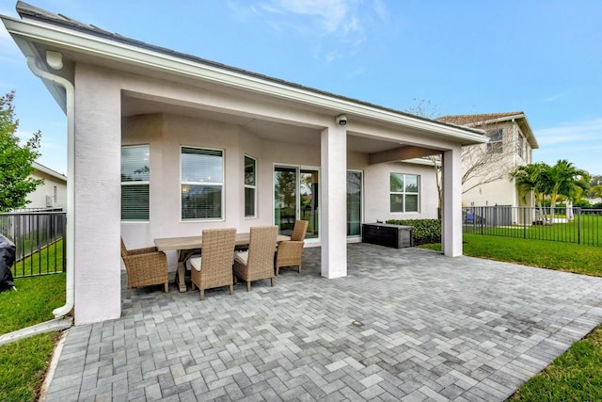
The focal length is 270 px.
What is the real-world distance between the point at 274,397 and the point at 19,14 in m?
4.36

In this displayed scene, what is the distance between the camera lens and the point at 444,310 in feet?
12.5

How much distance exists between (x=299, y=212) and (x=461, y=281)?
4.87 m

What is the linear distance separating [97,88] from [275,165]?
204 inches

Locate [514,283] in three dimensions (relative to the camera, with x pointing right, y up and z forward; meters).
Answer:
(4.07, -1.58, 5.13)

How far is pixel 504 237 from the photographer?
11742 mm

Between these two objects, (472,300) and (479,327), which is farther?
(472,300)

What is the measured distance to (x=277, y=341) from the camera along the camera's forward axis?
2.93 metres

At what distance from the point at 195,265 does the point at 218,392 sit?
2.54 m

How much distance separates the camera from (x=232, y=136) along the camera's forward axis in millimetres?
6414

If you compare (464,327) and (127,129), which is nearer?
(464,327)

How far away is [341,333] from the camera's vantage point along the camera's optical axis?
310 centimetres

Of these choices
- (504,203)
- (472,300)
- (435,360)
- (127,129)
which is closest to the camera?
(435,360)

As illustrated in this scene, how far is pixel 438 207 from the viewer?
1246 cm

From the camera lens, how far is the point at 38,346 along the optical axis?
2.80 meters

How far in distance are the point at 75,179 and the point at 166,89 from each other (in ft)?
5.36

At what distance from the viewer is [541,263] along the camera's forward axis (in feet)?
22.7

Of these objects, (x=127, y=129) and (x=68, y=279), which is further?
(x=127, y=129)

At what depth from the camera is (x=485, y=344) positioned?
2.90 meters

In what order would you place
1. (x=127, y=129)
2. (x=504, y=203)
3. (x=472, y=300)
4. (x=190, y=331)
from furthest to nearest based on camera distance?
(x=504, y=203) → (x=127, y=129) → (x=472, y=300) → (x=190, y=331)

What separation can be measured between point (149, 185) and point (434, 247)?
29.1 ft

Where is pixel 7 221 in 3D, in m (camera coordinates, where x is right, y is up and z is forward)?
(-6.63, -0.47, 6.07)

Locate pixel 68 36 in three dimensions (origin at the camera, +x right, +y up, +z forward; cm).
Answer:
(-252, 178, 290)
